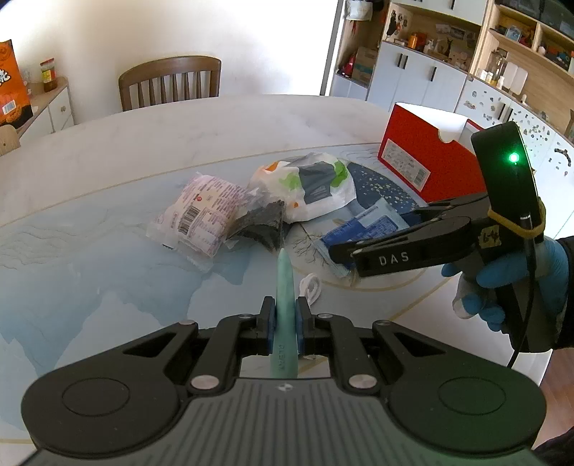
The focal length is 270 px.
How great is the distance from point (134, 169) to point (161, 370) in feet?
1.154

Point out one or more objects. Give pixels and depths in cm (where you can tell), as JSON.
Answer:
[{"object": "chair", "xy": [170, 66], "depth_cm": 85.8}, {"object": "small white cord", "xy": [309, 286]}, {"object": "pale green stick", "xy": [286, 283], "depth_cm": 15.0}]

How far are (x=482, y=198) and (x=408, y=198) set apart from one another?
184 millimetres

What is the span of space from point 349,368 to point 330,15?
1544 millimetres

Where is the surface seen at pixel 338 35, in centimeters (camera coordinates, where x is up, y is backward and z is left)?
(236.8, -242.7, -61.6)

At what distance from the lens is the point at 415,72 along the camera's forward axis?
1.848 meters

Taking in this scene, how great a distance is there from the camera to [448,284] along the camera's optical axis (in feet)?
0.855

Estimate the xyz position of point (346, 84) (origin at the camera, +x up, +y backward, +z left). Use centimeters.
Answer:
(178.1, -266.9, -70.8)

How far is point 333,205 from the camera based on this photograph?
31.3cm

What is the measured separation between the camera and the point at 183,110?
490mm

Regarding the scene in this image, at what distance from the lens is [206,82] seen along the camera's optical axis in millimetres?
1021

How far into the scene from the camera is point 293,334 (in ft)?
0.401

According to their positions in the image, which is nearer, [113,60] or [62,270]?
[62,270]

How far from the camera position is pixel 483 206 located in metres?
0.163

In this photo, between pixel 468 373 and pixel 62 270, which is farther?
pixel 62 270

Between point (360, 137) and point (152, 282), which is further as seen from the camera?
point (360, 137)

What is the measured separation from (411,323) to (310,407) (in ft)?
0.684

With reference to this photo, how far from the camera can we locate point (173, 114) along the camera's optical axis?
0.473 meters
